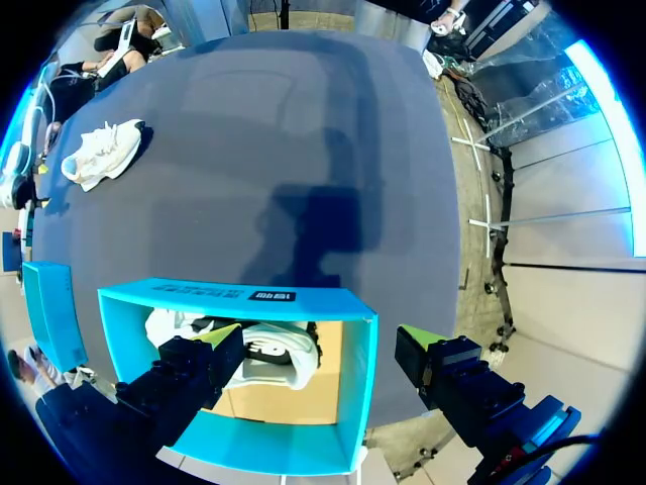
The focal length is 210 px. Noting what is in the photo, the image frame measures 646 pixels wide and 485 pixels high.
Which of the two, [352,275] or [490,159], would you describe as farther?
[490,159]

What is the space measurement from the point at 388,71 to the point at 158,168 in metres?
0.55

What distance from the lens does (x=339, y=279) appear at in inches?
13.32

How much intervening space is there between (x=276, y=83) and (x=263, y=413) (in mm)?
661

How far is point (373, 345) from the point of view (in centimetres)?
19.8

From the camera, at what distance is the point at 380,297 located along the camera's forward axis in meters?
0.34

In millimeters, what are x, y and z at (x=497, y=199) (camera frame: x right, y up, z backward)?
(1388, 374, -1234)

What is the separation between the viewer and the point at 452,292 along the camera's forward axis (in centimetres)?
35.8

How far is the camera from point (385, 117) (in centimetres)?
35.3

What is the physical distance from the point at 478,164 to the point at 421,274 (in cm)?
148.5

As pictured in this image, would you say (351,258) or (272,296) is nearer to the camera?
(272,296)

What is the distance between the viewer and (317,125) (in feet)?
1.12

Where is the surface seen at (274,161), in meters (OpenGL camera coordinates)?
(-0.079, 0.144, -0.332)

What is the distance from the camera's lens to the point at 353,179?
34.4cm

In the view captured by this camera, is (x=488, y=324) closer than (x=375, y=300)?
No

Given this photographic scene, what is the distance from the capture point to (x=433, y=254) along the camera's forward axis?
0.35m

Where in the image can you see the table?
(102,152)

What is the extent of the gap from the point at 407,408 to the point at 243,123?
679mm
